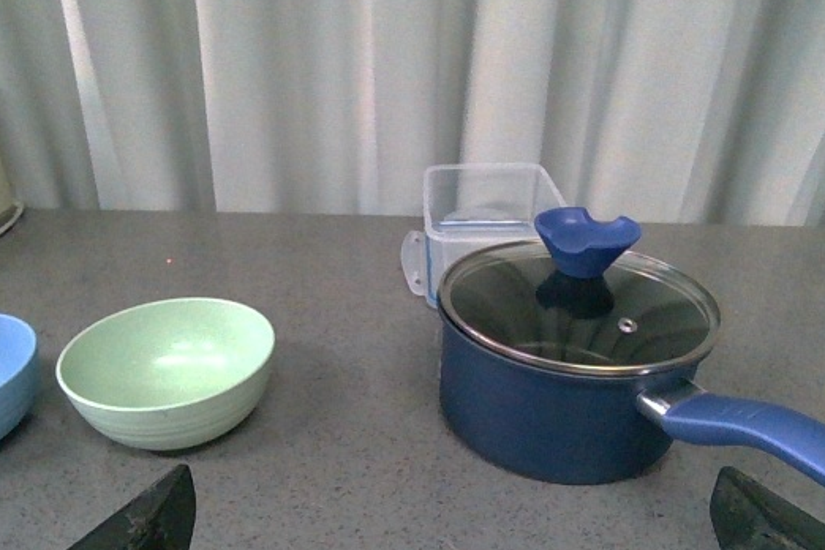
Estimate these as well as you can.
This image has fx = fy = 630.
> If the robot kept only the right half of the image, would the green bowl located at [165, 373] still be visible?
no
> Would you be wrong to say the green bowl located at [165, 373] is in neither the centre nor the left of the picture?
yes
